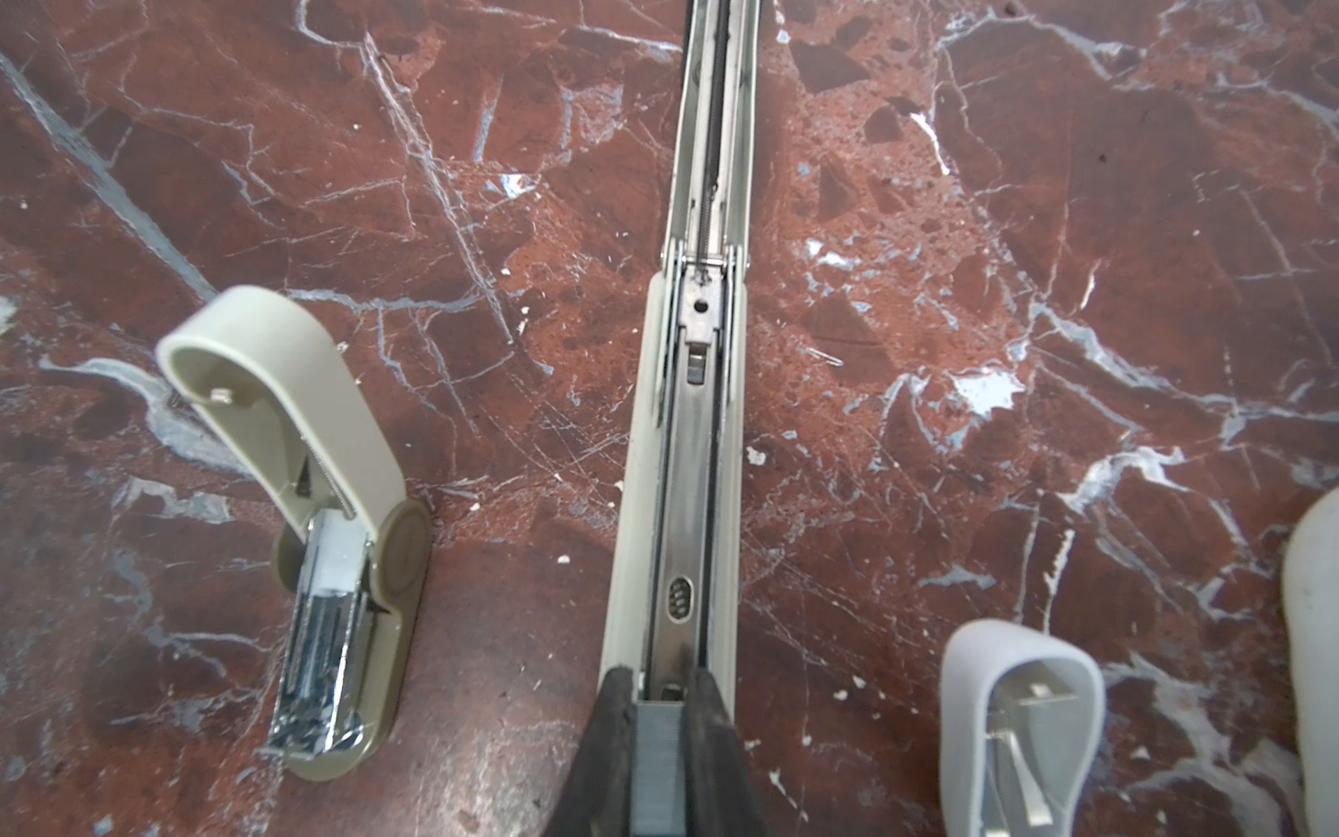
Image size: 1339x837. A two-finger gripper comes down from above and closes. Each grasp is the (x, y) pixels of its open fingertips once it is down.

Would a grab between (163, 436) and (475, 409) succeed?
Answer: Yes

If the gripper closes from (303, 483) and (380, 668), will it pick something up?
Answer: No

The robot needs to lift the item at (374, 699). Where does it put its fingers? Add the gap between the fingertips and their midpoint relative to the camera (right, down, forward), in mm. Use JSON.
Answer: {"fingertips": [[245, 561], [437, 582]], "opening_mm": 50, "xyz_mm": [-79, 36, 119]}

